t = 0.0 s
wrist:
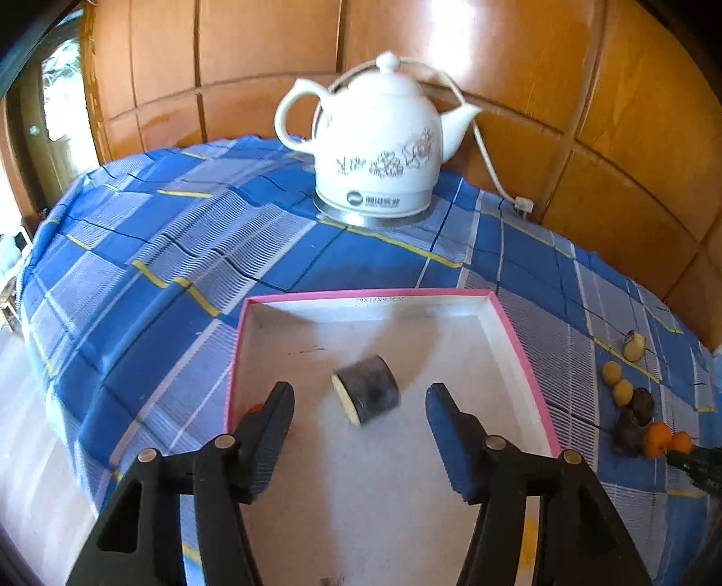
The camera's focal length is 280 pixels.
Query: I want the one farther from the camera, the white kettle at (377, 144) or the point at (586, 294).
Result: the point at (586, 294)
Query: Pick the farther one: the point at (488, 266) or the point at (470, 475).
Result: the point at (488, 266)
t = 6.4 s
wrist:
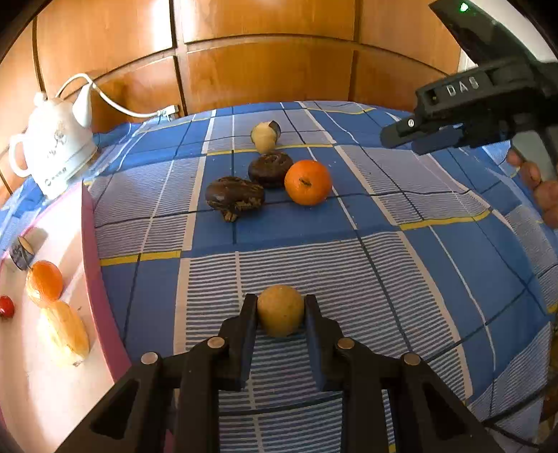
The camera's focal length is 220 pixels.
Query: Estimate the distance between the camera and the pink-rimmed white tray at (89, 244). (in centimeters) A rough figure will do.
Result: about 13 centimetres
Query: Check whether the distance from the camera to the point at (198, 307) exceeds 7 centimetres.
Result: yes
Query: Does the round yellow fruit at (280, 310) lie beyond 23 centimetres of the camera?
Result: no
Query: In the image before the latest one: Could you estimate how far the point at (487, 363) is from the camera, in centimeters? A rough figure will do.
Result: about 19 centimetres
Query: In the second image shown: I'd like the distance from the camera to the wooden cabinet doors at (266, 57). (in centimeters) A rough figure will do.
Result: about 37 centimetres
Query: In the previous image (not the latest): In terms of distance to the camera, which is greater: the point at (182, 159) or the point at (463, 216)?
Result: the point at (182, 159)
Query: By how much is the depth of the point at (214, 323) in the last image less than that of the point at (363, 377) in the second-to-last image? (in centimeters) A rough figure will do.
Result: 4 centimetres
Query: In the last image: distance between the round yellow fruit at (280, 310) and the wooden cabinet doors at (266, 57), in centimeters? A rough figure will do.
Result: about 48 centimetres
